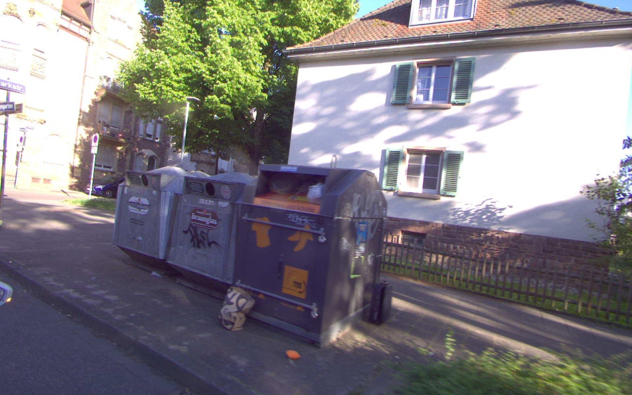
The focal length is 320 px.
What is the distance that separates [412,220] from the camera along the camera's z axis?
34.5 feet

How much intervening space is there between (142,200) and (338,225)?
346 cm

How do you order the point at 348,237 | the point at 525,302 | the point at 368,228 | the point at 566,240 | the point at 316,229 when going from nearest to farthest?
1. the point at 316,229
2. the point at 348,237
3. the point at 368,228
4. the point at 525,302
5. the point at 566,240

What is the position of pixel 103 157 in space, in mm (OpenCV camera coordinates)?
(-17972, -3954, 27272)

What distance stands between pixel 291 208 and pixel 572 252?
358 inches

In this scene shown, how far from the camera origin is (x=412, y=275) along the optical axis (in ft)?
23.0

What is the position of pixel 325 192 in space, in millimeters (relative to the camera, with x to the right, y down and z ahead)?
(79, -134, 3235)

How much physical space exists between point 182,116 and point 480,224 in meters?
12.3

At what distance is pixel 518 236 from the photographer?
30.7 ft

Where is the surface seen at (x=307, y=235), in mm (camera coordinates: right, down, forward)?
(-97, 279, 3221)

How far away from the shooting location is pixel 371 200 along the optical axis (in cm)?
385

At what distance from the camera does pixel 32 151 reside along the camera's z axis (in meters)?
22.8

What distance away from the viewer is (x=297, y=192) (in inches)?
149

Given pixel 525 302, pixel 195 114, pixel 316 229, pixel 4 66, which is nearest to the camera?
pixel 316 229

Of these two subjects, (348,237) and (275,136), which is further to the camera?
(275,136)

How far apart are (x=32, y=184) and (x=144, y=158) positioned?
931 cm

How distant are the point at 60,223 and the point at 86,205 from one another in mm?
6168

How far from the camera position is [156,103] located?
564 inches

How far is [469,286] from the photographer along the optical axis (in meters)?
6.59

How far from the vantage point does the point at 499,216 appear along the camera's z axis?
31.4ft

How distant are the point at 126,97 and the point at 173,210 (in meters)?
16.6

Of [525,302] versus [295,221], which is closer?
[295,221]

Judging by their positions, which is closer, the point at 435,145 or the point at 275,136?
the point at 435,145
